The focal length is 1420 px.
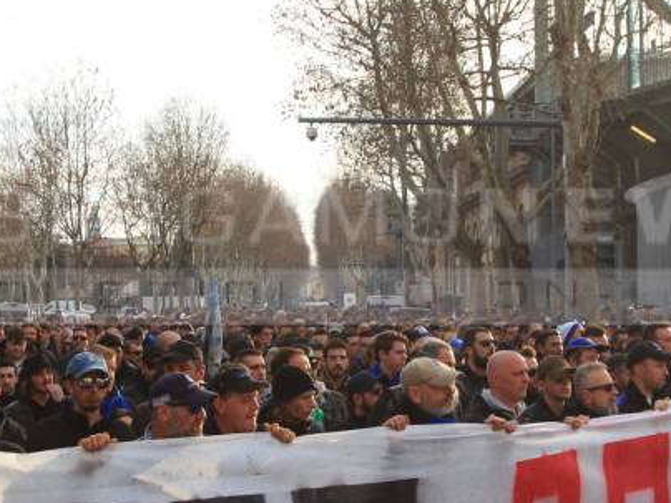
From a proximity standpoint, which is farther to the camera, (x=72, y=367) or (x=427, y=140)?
(x=427, y=140)

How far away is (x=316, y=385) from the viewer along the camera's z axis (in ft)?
26.1

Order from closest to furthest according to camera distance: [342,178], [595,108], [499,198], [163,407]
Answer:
[163,407], [595,108], [499,198], [342,178]

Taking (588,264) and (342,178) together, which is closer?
(588,264)

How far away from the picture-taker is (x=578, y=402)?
739 centimetres

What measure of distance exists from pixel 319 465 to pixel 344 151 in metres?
49.6

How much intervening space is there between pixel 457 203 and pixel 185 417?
127 ft

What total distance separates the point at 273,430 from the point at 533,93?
1633 inches

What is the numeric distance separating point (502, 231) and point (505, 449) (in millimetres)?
41692

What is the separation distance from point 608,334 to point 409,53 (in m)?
22.5

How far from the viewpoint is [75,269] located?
58.2 metres

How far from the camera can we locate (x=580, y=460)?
6476mm

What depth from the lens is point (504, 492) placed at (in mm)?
6085

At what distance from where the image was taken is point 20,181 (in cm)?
5435

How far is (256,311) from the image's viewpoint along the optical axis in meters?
57.7

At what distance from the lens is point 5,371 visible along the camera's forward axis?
39.0 ft

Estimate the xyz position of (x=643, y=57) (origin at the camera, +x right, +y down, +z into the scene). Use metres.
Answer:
(10.39, -6.55, 47.48)

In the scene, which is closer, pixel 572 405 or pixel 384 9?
pixel 572 405

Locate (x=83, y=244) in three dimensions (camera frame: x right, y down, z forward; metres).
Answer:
(-9.47, -0.25, 53.71)

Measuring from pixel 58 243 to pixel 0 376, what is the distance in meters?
48.1

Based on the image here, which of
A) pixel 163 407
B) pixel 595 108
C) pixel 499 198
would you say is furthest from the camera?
pixel 499 198

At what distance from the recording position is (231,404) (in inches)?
248

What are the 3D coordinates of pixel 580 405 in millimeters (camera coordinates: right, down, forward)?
(1279, 806, 7355)
